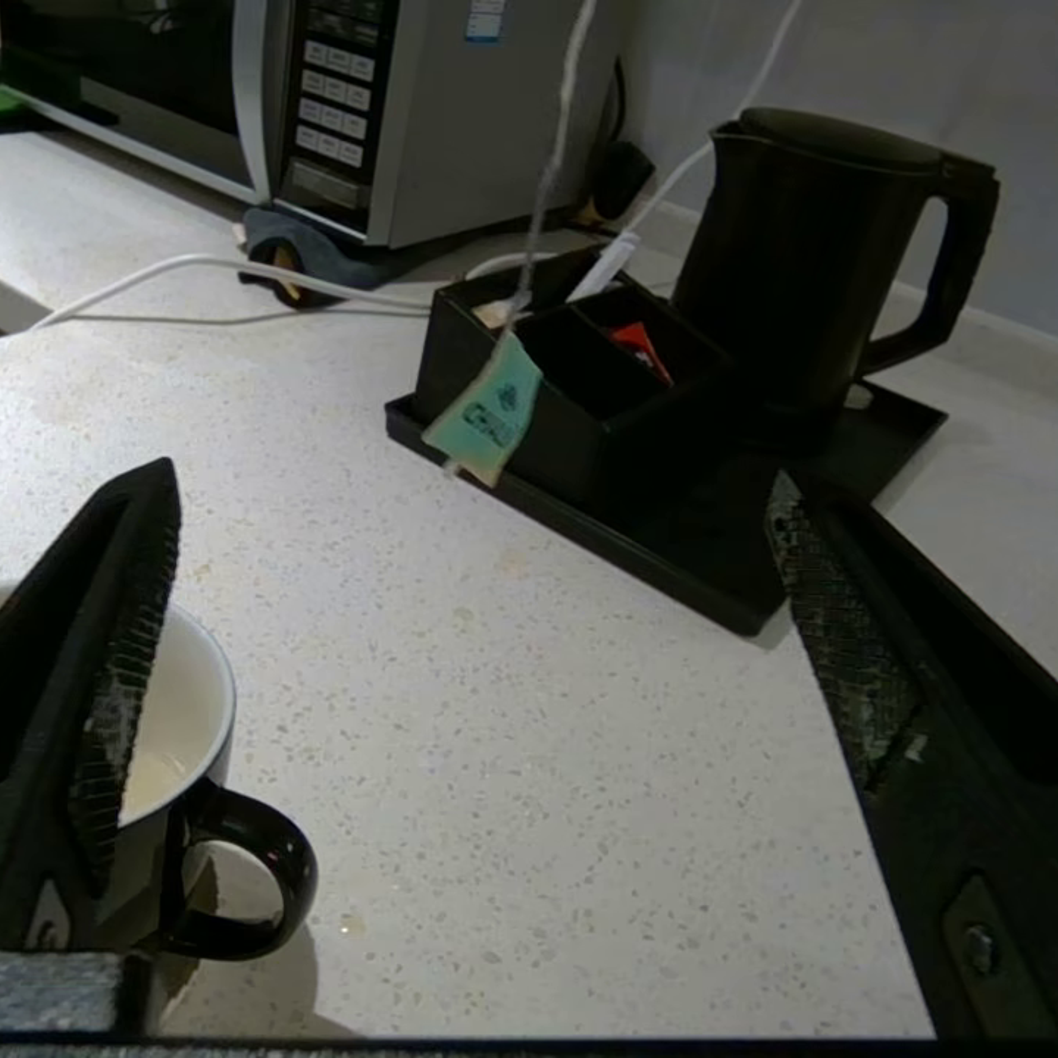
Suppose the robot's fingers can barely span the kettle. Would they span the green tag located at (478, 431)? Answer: yes
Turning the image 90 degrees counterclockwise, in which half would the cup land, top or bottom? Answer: bottom
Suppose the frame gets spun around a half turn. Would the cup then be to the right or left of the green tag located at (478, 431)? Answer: right
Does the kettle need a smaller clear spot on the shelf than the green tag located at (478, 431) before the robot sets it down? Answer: no
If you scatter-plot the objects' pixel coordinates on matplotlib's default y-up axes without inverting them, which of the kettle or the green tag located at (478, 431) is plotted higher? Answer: the green tag
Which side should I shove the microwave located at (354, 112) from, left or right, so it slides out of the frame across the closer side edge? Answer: right
